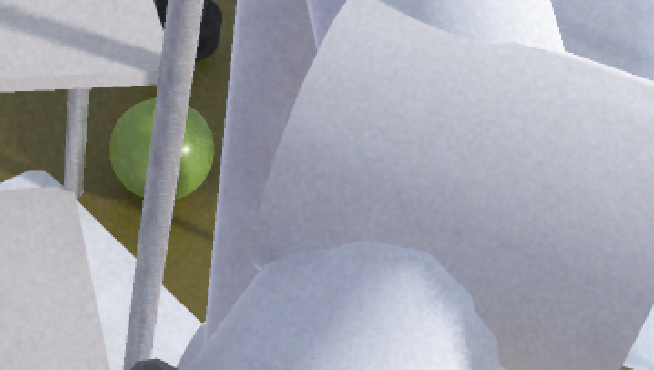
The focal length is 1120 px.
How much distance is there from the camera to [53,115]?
0.921 m

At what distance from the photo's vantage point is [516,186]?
0.700 ft

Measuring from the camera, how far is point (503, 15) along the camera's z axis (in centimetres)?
23.3

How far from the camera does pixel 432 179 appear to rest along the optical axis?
0.707 ft

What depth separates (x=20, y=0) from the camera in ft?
1.683
